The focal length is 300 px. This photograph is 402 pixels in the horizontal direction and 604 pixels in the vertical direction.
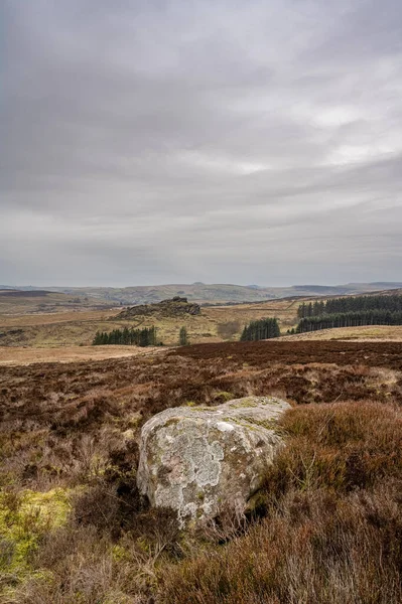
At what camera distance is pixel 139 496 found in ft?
16.0

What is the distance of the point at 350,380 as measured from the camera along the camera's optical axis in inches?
558

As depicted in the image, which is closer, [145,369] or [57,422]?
[57,422]

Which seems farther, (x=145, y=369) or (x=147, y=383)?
(x=145, y=369)

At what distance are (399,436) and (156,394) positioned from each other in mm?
9692

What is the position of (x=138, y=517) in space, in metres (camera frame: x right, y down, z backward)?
(-0.87, 3.00, -4.15)

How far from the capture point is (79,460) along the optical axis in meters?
6.62

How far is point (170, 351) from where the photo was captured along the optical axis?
151 ft

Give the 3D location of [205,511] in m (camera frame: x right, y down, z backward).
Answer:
(0.05, 2.86, -4.06)

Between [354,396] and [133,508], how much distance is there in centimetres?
927

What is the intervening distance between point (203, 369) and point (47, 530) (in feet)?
58.7

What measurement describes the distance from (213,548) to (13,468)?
5.15 m

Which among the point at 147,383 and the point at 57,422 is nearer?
the point at 57,422

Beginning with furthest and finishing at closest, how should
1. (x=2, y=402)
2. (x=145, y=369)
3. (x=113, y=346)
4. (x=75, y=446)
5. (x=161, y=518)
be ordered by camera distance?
(x=113, y=346), (x=145, y=369), (x=2, y=402), (x=75, y=446), (x=161, y=518)

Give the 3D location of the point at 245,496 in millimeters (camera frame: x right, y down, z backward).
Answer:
(627, 2757, -4223)

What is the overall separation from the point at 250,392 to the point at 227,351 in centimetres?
2210

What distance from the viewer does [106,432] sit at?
8828mm

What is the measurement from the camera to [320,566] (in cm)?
252

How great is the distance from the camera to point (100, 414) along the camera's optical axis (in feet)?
35.3

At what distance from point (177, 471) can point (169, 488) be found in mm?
240

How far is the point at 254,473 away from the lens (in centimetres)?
441

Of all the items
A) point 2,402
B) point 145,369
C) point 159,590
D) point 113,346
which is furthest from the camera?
point 113,346

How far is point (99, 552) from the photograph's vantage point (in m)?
3.59
